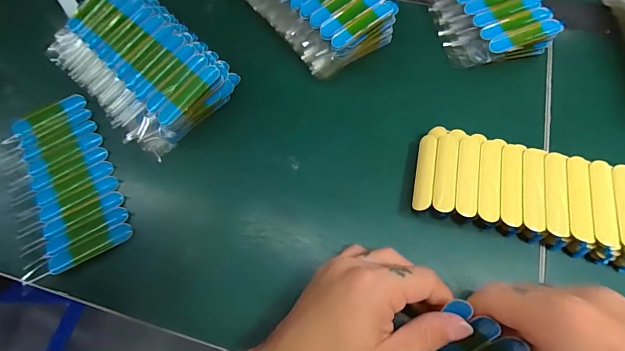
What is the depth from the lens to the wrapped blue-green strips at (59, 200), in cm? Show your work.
Edges: (32, 112), (80, 264)
Physical size parallel to the image plane ≈ 13.0 cm
Size in the image = √((80 − 32)² + (264 − 112)²) = 159 px
Focal length ≈ 360 px
Distance from the camera = focal length × physical size / size in the image = 360 × 13.0 / 159 = 29.4 cm
